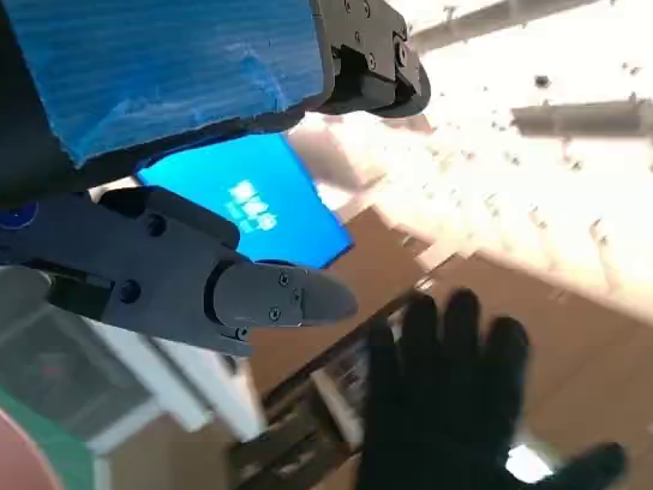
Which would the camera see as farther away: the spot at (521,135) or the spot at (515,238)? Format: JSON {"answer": "spot at (515,238)"}
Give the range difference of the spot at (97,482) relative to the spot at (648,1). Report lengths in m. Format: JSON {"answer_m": -1.51}
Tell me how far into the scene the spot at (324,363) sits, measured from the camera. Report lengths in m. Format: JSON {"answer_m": 3.62}
